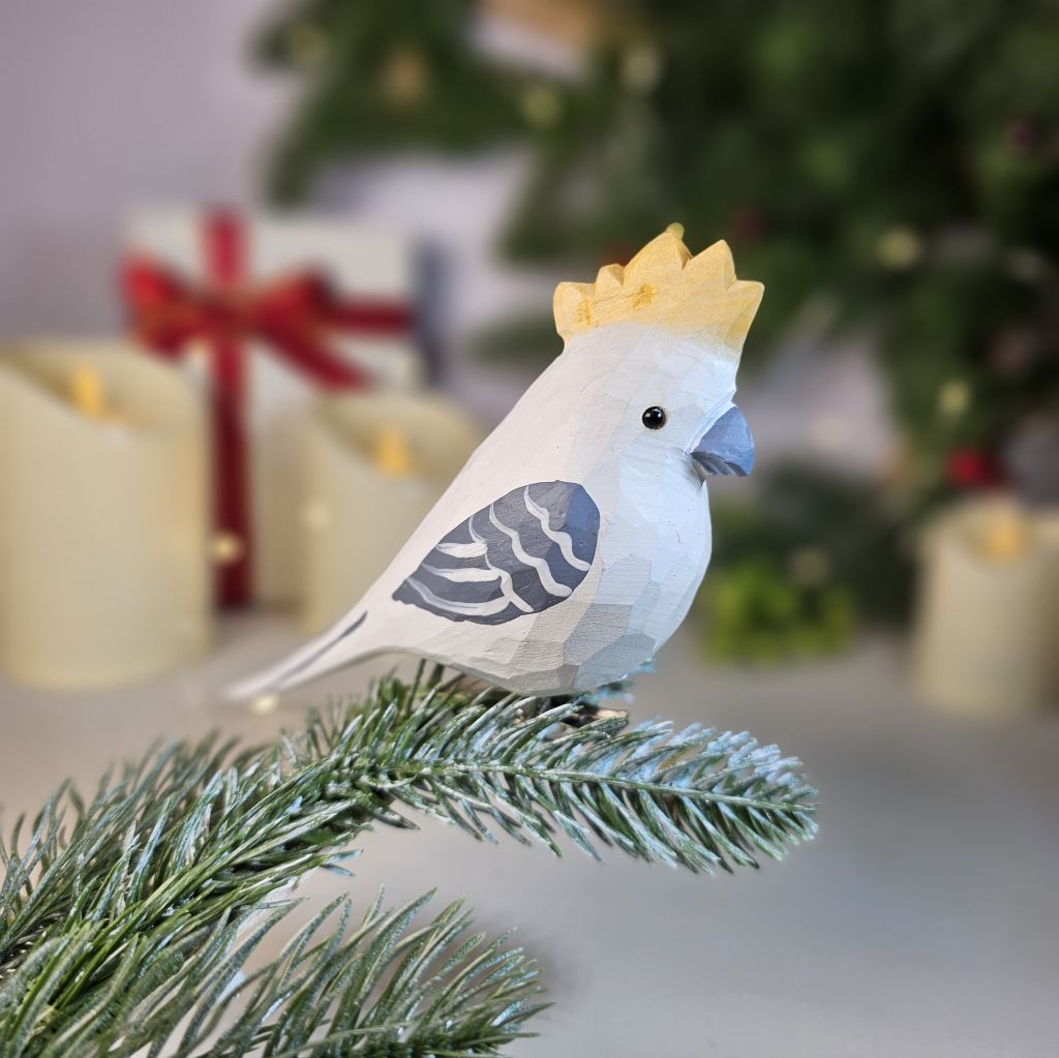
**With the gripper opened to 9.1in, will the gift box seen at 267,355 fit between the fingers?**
Yes.

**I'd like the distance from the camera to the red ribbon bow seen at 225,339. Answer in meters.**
It's roughly 0.768m from the lens.

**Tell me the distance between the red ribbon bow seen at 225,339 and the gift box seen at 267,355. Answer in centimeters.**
They're about 1.8cm apart.

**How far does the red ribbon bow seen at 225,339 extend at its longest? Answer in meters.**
That's around 0.161m.

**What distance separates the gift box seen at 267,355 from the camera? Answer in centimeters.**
77.1cm or so.

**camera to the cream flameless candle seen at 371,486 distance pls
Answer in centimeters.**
Around 68.2cm.

